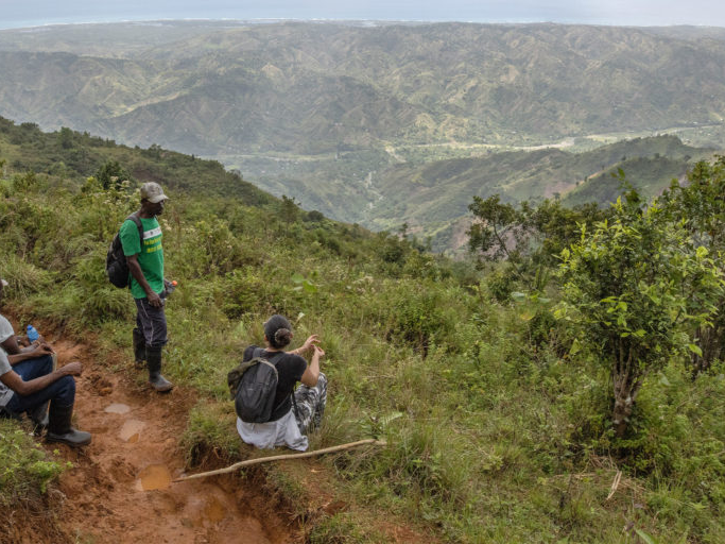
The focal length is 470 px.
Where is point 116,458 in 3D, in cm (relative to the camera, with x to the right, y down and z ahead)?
(-192, 145, 361)

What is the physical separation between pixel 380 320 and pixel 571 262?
127 inches

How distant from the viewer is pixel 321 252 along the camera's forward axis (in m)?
14.2

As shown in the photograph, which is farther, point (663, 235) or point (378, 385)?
point (378, 385)

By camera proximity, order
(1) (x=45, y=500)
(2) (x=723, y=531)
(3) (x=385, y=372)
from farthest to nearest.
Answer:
1. (3) (x=385, y=372)
2. (2) (x=723, y=531)
3. (1) (x=45, y=500)

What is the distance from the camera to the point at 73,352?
491 cm

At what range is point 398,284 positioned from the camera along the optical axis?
830 cm

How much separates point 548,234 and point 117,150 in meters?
66.2

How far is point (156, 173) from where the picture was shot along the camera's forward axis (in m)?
58.3

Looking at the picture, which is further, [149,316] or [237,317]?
[237,317]

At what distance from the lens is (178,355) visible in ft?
15.8

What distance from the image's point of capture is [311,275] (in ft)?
22.9

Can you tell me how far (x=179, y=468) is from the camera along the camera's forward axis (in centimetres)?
363

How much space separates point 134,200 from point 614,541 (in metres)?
7.57

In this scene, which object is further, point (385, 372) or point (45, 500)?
point (385, 372)

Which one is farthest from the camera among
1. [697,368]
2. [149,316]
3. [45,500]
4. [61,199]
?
[61,199]

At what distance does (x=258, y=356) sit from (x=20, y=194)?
6729 mm

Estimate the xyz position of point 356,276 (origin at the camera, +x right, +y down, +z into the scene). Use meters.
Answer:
(-0.12, 0.09, 8.58)

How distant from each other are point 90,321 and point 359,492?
3798mm

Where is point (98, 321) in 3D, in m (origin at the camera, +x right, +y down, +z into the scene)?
(-3.03, 0.57, 5.31)

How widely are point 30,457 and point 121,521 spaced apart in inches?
27.9

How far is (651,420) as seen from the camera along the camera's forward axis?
168 inches

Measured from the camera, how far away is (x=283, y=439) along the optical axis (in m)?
3.56
